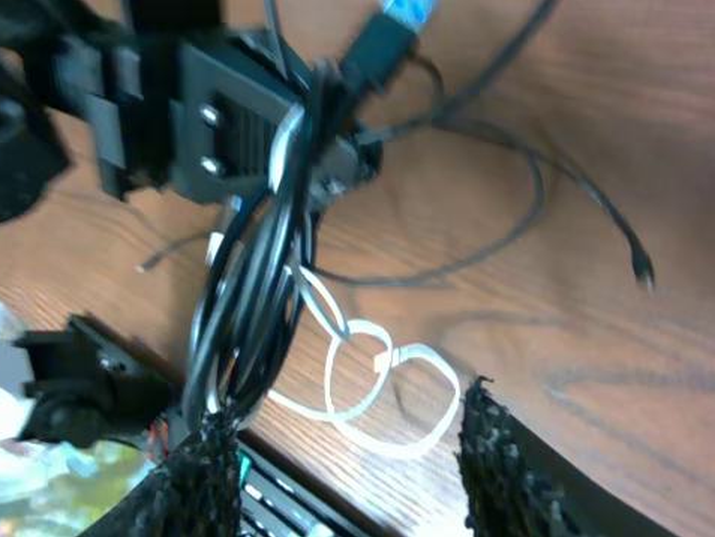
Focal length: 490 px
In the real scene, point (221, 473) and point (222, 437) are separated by 0.6 centimetres, point to point.
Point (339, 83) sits 15.9 centimetres from the camera.
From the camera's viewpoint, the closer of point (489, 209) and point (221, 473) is point (221, 473).
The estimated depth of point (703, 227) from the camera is 35.8 centimetres.
